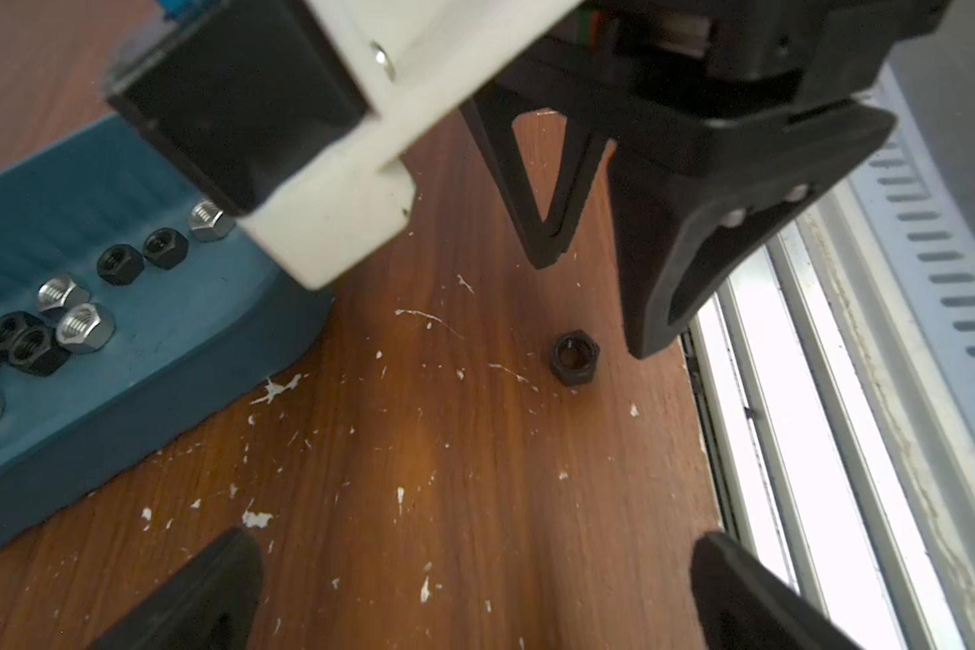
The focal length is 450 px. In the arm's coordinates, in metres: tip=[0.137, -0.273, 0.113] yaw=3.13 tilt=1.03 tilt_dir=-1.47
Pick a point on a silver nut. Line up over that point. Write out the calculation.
Silver nut: pixel (84, 331)
Where the gripper would land: (515, 558)
Gap right in the picture ≈ -0.230 m
Gap up in the picture ≈ 0.101 m
Picture right, in the arm's axes = (cos(yaw), sin(yaw)) = (cos(3.13), sin(3.13)) = (-1.000, 0.012)
Picture up, in the arm's axes = (-sin(yaw), cos(yaw)) = (-0.012, -1.000)
Move = gap right × picture right + gap up × picture up = -0.230 × (-1.000, 0.012) + 0.101 × (-0.012, -1.000) = (0.229, -0.104) m
Target = tip + move = (0.137, -0.273) + (0.229, -0.104) = (0.366, -0.377) m
Length of the move = √(0.229² + (-0.104)²) = 0.252 m
Lined up to begin with (within 0.02 m)? 0.252 ≥ 0.02, so no
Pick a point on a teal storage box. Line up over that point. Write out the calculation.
Teal storage box: pixel (154, 368)
Where the gripper would land: (515, 558)
Gap right in the picture ≈ -0.125 m
Gap up in the picture ≈ 0.056 m
Picture right, in the arm's axes = (cos(yaw), sin(yaw)) = (cos(3.13), sin(3.13)) = (-1.000, 0.012)
Picture up, in the arm's axes = (-sin(yaw), cos(yaw)) = (-0.012, -1.000)
Move = gap right × picture right + gap up × picture up = -0.125 × (-1.000, 0.012) + 0.056 × (-0.012, -1.000) = (0.124, -0.058) m
Target = tip + move = (0.137, -0.273) + (0.124, -0.058) = (0.261, -0.331) m
Length of the move = √(0.124² + (-0.058)²) = 0.137 m
Lined up to begin with (within 0.02 m)? 0.137 ≥ 0.02, so no
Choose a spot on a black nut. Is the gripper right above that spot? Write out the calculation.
Black nut: pixel (572, 359)
Where the gripper would land: (515, 558)
Gap right in the picture ≈ 0.030 m
Gap up in the picture ≈ 0.074 m
Picture right, in the arm's axes = (cos(yaw), sin(yaw)) = (cos(3.13), sin(3.13)) = (-1.000, 0.012)
Picture up, in the arm's axes = (-sin(yaw), cos(yaw)) = (-0.012, -1.000)
Move = gap right × picture right + gap up × picture up = 0.030 × (-1.000, 0.012) + 0.074 × (-0.012, -1.000) = (-0.031, -0.074) m
Target = tip + move = (0.137, -0.273) + (-0.031, -0.074) = (0.106, -0.347) m
Length of the move = √((-0.031)² + (-0.074)²) = 0.080 m
Lined up (within 0.02 m)? 0.080 ≥ 0.02, so no
